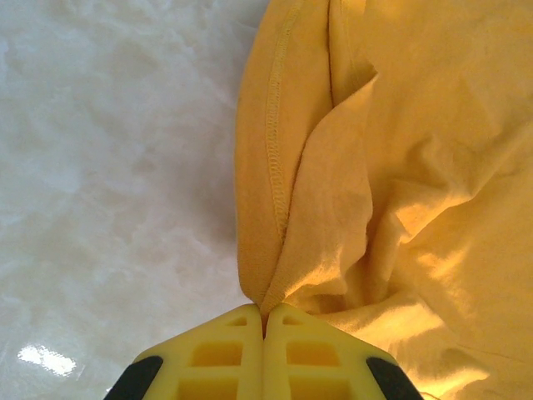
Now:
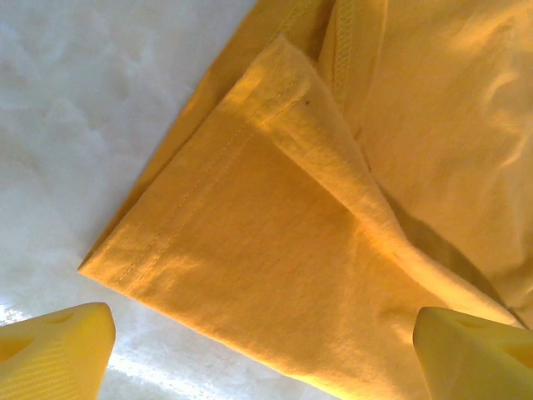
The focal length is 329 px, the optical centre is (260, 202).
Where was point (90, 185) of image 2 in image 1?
[188, 78]
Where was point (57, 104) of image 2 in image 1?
[168, 31]
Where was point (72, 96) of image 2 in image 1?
[175, 27]
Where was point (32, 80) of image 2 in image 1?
[154, 18]
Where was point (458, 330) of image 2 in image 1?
on the gripper
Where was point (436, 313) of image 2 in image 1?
on the gripper
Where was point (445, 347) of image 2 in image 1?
on the gripper
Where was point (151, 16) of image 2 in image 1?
out of view
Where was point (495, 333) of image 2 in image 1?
on the gripper
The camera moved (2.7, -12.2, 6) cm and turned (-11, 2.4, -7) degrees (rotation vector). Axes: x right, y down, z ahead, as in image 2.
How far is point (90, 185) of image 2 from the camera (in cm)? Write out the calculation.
Match in image 1: (188, 78)
Lens distortion: small
Corrected for the turn = (188, 78) rotated by (11, -2.4, 7) degrees = (187, -12)
Parallax in y = -12 - 185 = -197 px
Pixels from centre = -12 - 202 = -214 px
Depth = (focal length · move down - pixels from centre · move ahead) / parallax = (329 · (-12.2) - (-214) · 6) / (-197) = (-4013.8 - (-1284)) / (-197) = -2729.8 / (-197) = 13.9 cm
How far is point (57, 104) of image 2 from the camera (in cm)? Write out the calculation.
Match in image 1: (168, 31)
Lens distortion: small
Corrected for the turn = (168, 31) rotated by (11, -2.4, 7) degrees = (168, -75)
Parallax in y = -75 - 104 = -179 px
Pixels from centre = -75 - 202 = -277 px
Depth = (focal length · move down - pixels from centre · move ahead) / parallax = (329 · (-12.2) - (-277) · 6) / (-179) = (-4013.8 - (-1662)) / (-179) = -2351.8 / (-179) = 13.1 cm
